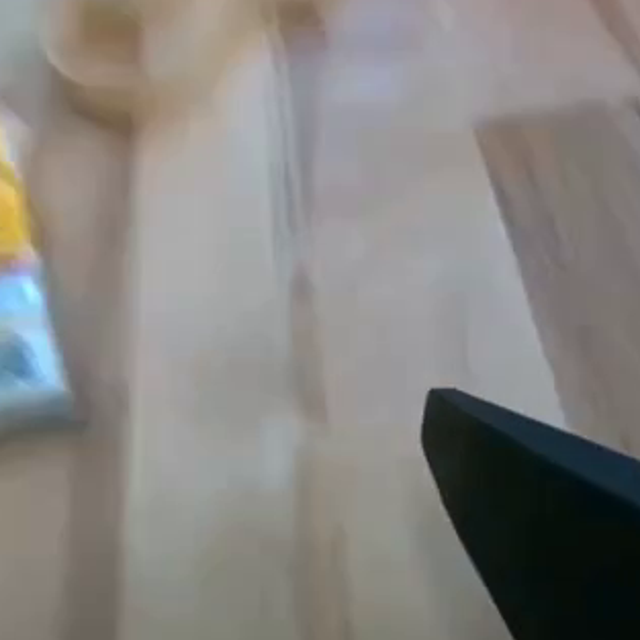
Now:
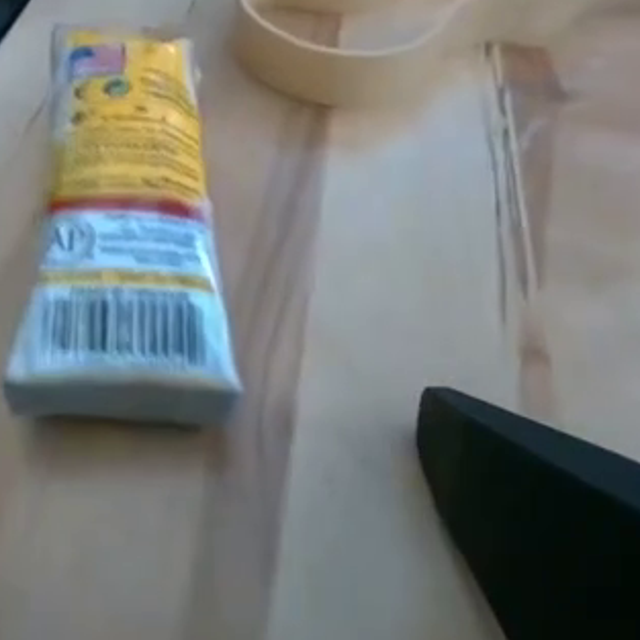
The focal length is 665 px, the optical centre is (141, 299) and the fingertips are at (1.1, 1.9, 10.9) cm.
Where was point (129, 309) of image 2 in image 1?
out of view
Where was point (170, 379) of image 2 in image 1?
[17, 401]
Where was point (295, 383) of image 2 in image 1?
[129, 365]
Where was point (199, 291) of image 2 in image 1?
[28, 328]
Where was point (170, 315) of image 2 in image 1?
[8, 354]
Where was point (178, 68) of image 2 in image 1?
out of view
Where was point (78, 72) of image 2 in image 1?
out of view
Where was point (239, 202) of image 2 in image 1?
[74, 227]
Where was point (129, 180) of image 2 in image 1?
out of view
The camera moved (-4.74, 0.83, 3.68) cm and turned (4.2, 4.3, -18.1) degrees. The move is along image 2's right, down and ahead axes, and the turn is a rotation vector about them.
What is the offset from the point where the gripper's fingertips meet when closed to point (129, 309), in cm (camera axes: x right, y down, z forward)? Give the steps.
Same point in image 1: out of view, so can't triangulate
Depth ≈ 10.4 cm
Right of the camera = (x − centre x) × depth / focal length = (129 − 141) × 10.4 / 665 = -0.2 cm
Down from the camera = (y − centre y) × depth / focal length = (309 − 299) × 10.4 / 665 = 0.2 cm
From the fingertips = (right, down, depth) − fingertips = (-0.2, 0.2, 10.4) − (1.1, 1.9, 10.9) = (-1.3, -1.7, -0.5) cm
Would the fingertips close on that exact spot? maybe
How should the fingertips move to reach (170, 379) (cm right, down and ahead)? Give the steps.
Same point in image 1: (17, 401)
Lens distortion: small
Corrected for the turn = (17, 401) rotated by (-4.2, -4.3, 18.1) degrees = (-71, 400)
Parallax in x = -71 − 170 = -241 px
Pixels from centre = -71 − 141 = -212 px
Depth = (focal length × move right − pixels from centre × move ahead) / parallax = (665 × (-4.74) − (-212) × 3.68) / (-241) = (-3152.1 − (-780.16)) / (-241) = -2371.94 / (-241) = 9.8 cm
Right of the camera = (x − centre x) × depth / focal length = (170 − 141) × 9.8 / 665 = 0.4 cm
Down from the camera = (y − centre y) × depth / focal length = (379 − 299) × 9.8 / 665 = 1.2 cm
From the fingertips = (right, down, depth) − fingertips = (0.4, 1.2, 9.8) − (1.1, 1.9, 10.9) = (-0.7, -0.7, -1.1) cm
Would the fingertips close on that exact spot? maybe
